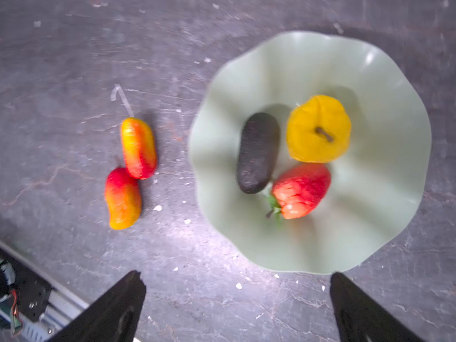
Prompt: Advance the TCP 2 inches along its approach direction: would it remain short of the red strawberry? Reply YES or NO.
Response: YES

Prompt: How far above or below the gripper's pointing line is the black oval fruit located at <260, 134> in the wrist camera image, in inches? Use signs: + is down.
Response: -1.0

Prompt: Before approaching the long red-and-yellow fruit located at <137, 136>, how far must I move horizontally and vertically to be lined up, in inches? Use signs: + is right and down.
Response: [-5.7, -0.4]

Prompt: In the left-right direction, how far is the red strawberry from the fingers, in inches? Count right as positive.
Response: 2.5

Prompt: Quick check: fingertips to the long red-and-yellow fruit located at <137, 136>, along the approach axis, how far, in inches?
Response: 7.5

